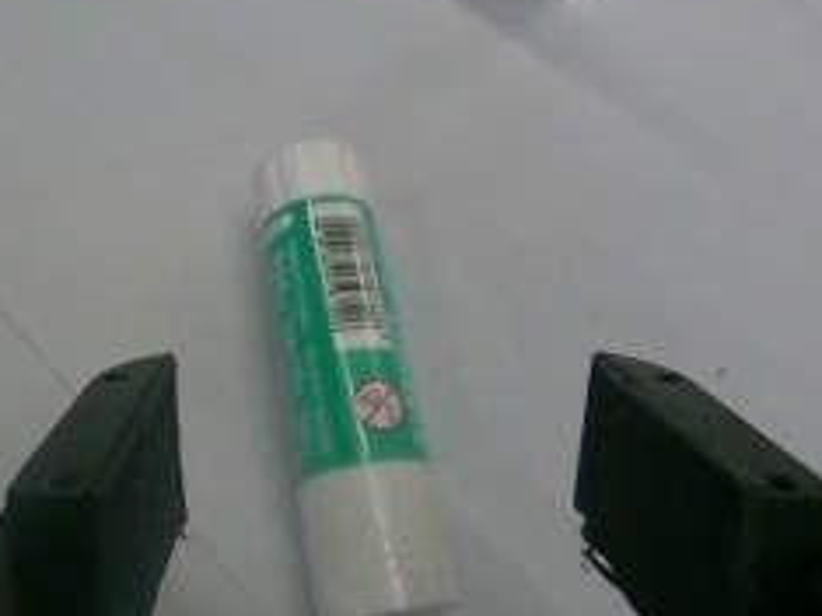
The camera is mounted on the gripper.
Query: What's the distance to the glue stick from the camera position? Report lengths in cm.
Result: Approx. 12.7 cm
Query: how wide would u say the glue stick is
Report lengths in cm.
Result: Approx. 2.2 cm
